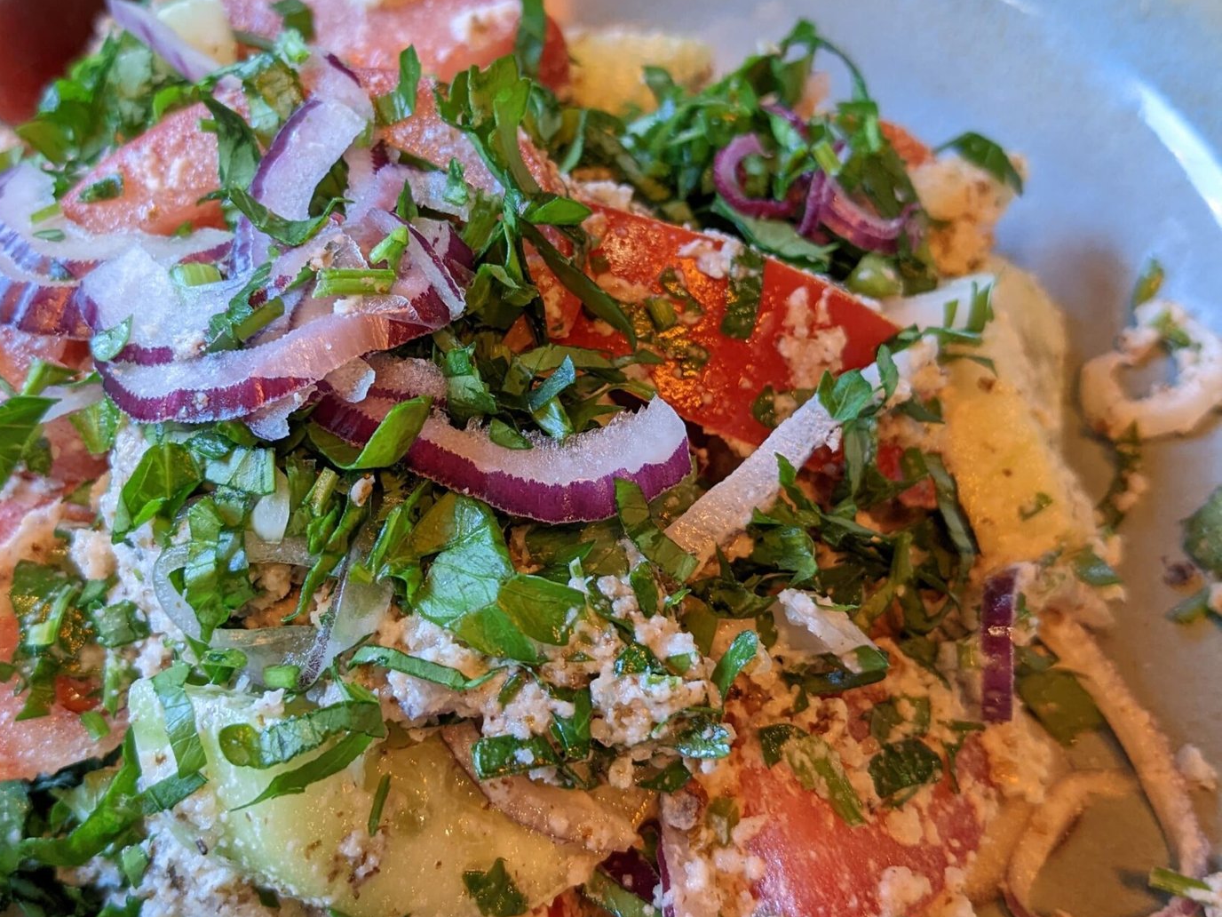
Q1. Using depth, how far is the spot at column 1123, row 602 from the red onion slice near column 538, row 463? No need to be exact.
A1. 72 mm

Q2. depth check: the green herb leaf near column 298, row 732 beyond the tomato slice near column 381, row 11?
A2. no

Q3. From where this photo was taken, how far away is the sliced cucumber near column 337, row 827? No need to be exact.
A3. 125 mm

